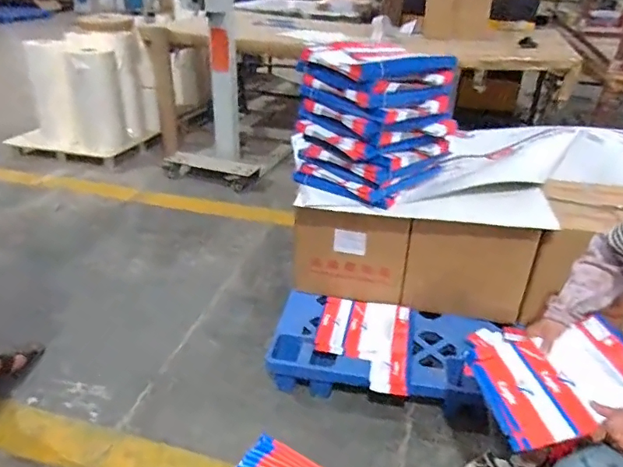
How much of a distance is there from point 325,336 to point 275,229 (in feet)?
3.15

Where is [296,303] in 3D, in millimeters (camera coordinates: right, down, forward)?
(-52, 239, 1680)

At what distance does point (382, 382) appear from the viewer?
1381mm

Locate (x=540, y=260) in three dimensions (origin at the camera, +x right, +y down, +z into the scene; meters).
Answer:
(0.701, 0.082, 1.499)

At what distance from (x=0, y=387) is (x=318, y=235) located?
1088 millimetres

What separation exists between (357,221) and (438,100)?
446mm

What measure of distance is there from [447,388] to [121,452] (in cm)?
95.7

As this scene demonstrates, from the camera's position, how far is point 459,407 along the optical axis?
141.3 centimetres

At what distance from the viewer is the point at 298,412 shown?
1.47m

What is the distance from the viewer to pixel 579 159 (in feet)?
5.46

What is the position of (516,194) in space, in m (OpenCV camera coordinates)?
(0.669, -0.126, 1.596)

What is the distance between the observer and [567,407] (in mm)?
940

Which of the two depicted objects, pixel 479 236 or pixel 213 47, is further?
pixel 213 47

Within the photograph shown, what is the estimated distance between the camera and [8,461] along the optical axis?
1420 millimetres

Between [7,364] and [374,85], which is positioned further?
[7,364]

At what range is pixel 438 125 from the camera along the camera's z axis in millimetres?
1442

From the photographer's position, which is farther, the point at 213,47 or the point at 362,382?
the point at 213,47

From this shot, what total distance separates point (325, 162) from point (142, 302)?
3.957ft

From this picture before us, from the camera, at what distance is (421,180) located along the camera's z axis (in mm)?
1569

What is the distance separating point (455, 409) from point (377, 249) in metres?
0.54

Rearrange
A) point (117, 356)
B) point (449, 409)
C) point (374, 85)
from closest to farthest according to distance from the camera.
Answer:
point (374, 85) → point (449, 409) → point (117, 356)

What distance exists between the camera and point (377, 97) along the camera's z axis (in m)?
1.31

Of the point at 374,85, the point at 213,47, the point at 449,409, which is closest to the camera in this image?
the point at 374,85
